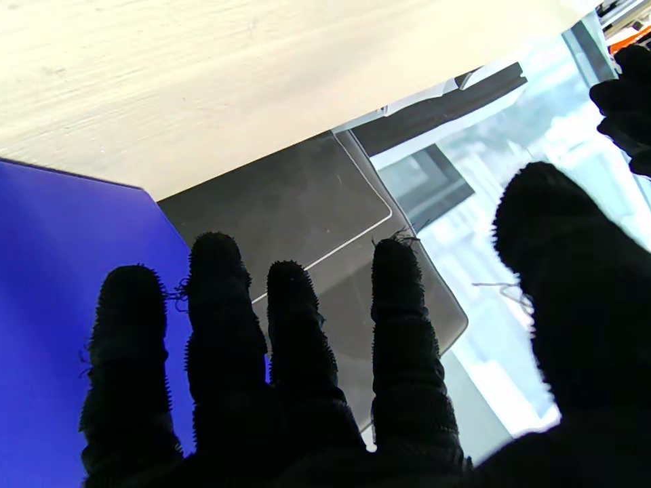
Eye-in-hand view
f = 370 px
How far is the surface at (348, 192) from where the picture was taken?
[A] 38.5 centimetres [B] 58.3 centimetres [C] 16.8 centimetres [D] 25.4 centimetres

B

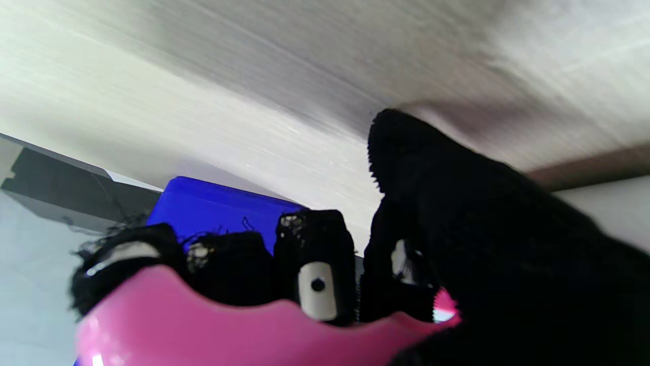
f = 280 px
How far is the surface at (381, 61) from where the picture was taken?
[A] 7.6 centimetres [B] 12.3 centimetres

A

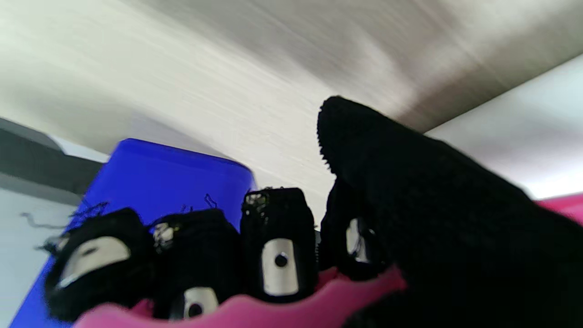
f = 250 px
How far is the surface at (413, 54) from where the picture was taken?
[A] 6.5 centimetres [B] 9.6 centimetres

B

